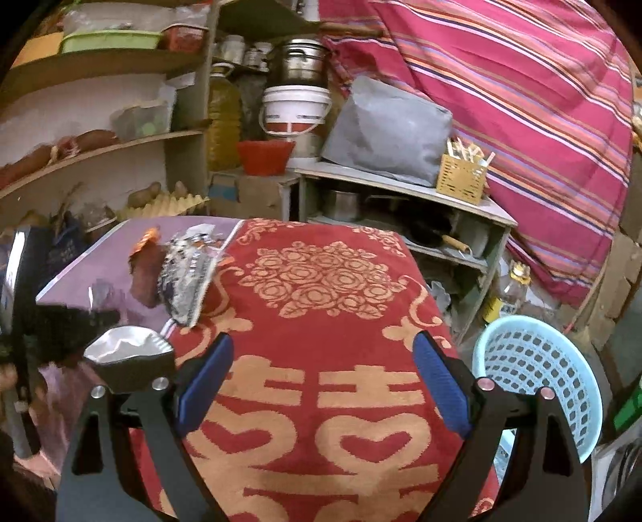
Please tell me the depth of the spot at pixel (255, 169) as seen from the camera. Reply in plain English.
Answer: The spot at pixel (255, 169) lies at roughly 0.818 m from the camera.
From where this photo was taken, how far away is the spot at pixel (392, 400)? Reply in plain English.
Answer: Looking through the camera, the spot at pixel (392, 400) is about 0.196 m away.
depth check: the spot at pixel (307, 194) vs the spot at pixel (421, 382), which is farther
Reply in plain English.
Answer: Of the two, the spot at pixel (307, 194) and the spot at pixel (421, 382), the farther is the spot at pixel (307, 194).
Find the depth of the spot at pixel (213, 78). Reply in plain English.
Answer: From the lens, the spot at pixel (213, 78) is about 0.727 m away.
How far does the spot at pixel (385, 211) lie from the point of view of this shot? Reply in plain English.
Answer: From the look of it, the spot at pixel (385, 211) is 1.047 m from the camera.
